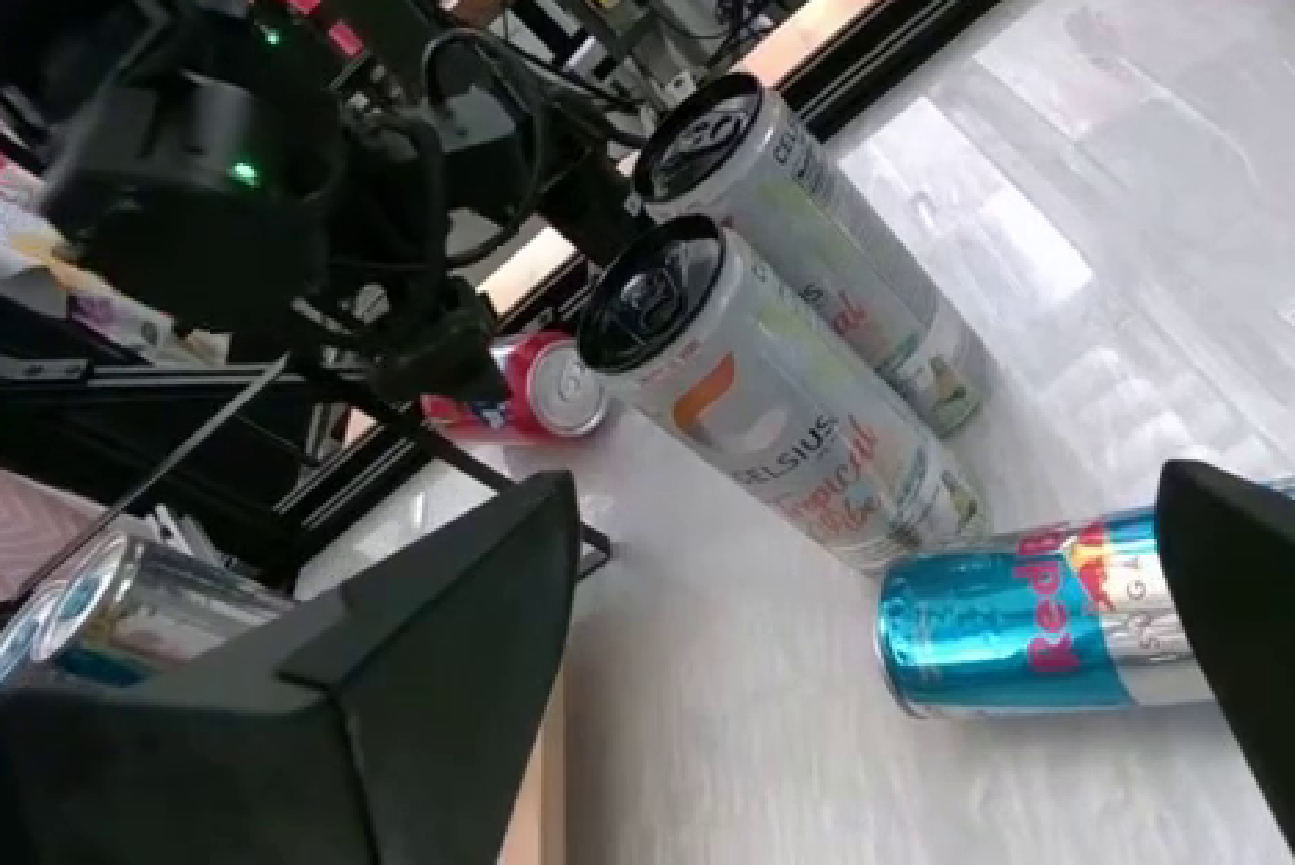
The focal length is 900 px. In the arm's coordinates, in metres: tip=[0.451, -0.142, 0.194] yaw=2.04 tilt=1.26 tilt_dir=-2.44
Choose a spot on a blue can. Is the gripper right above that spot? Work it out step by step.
Blue can: pixel (1114, 595)
Spot straight below the gripper: below the picture
Gap right in the picture ≈ -0.004 m
Gap up in the picture ≈ 0.061 m
Picture right, in the arm's axes = (cos(yaw), sin(yaw)) = (cos(2.04), sin(2.04)) = (-0.452, 0.892)
Picture up, in the arm's axes = (-sin(yaw), cos(yaw)) = (-0.892, -0.452)
Move = gap right × picture right + gap up × picture up = -0.004 × (-0.452, 0.892) + 0.061 × (-0.892, -0.452) = (-0.053, -0.031) m
Target = tip + move = (0.451, -0.142) + (-0.053, -0.031) = (0.398, -0.173) m
Length of the move = √((-0.053)² + (-0.031)²) = 0.061 m
Lined up (within 0.02 m)? 0.061 ≥ 0.02, so no
